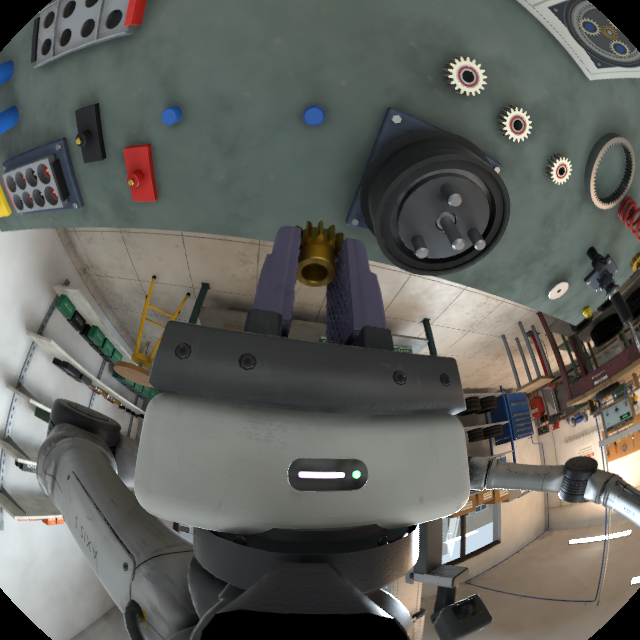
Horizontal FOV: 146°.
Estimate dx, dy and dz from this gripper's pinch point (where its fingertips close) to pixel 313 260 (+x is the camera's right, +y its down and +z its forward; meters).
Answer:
(-0.001, 0.003, -0.013)

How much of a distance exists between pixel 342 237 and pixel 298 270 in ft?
0.094

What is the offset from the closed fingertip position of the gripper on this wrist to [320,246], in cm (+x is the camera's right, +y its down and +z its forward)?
(0.3, -0.5, -1.0)

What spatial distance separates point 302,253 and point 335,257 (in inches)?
0.71

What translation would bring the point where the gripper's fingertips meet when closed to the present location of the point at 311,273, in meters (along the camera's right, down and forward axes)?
(-0.002, 0.007, 0.002)

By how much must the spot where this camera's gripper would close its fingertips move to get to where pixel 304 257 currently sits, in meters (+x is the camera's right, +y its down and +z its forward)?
(-0.005, 0.002, -0.013)

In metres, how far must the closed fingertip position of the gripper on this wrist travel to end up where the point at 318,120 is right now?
0.148

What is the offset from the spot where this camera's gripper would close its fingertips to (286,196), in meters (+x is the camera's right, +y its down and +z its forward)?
(-0.034, -0.103, 0.120)

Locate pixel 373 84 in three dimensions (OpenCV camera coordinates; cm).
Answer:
(4.6, -20.2, 14.5)

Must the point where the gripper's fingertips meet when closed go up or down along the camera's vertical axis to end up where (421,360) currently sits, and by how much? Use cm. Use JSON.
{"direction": "down", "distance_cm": 4.4}

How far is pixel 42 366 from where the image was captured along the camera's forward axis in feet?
3.010

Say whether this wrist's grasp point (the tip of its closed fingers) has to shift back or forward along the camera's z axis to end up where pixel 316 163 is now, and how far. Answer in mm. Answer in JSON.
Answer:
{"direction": "forward", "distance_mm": 88}

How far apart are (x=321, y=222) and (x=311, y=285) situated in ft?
0.108

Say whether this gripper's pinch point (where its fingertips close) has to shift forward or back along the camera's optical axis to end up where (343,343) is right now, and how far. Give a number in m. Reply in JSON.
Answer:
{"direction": "back", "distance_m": 0.033}

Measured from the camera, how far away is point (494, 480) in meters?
0.448

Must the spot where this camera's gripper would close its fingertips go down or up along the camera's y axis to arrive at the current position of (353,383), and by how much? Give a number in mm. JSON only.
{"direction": "down", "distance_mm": 48}

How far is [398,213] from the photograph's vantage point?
0.635 ft

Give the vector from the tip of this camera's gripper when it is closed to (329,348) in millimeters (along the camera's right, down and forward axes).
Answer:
(5, 39, -57)

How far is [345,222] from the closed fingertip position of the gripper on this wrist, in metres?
0.172

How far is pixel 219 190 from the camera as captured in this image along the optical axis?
237 millimetres
